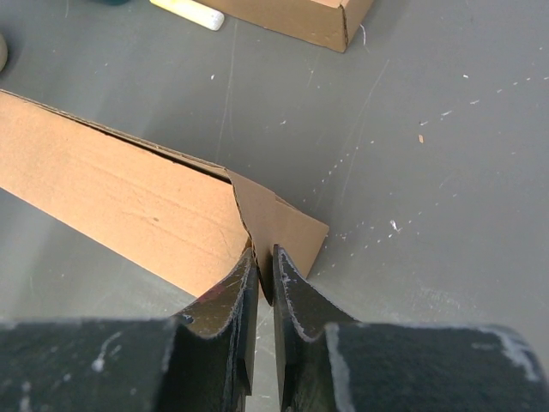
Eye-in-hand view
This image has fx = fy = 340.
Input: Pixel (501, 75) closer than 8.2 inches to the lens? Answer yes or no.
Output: no
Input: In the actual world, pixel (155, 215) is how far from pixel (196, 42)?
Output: A string stretched from pixel (155, 215) to pixel (196, 42) would measure 12.7 inches.
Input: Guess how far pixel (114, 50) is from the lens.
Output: Seen from the camera, pixel (114, 50) lies at a depth of 18.1 inches.
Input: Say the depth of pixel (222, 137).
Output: The picture puts pixel (222, 137) at a depth of 15.4 inches.
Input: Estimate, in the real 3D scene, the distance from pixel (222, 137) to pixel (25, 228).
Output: Pixel (222, 137) and pixel (25, 228) sit about 11.9 inches from each other.
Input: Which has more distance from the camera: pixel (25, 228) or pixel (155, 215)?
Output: Of pixel (155, 215) and pixel (25, 228), the more distant from the viewpoint is pixel (25, 228).
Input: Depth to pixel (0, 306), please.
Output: The depth of pixel (0, 306) is 17.2 inches.
